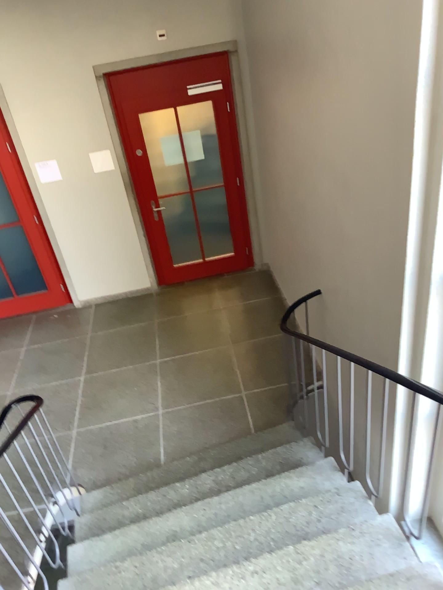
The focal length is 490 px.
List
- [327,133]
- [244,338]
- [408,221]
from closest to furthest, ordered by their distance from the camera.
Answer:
[408,221], [327,133], [244,338]

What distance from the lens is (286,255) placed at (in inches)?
179

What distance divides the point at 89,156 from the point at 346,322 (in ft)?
10.4

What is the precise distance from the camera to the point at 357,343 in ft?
9.84

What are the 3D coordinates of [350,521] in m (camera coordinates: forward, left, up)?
(2.41, -0.63, -1.12)

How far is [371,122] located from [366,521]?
1.86 metres

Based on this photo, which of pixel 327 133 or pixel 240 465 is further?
pixel 240 465

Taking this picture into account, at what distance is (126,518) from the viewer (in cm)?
291

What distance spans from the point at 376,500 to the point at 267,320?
8.62ft

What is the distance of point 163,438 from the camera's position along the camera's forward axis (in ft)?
12.8

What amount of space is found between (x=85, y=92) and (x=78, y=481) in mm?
3437

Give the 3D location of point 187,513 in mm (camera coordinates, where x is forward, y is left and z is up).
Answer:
(2830, 205, -1276)

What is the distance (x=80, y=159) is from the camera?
4.93 meters

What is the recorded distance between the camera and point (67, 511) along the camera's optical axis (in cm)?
256

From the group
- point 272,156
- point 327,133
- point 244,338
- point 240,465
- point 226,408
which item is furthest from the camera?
point 244,338

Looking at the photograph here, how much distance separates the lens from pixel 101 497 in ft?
10.6

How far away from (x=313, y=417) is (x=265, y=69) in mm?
2736

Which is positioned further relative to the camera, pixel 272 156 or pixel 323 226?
pixel 272 156

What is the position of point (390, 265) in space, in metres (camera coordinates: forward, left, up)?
(2.29, -0.78, 0.13)

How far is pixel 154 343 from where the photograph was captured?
4988 mm

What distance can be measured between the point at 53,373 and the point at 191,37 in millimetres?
3423

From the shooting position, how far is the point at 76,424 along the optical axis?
415 cm
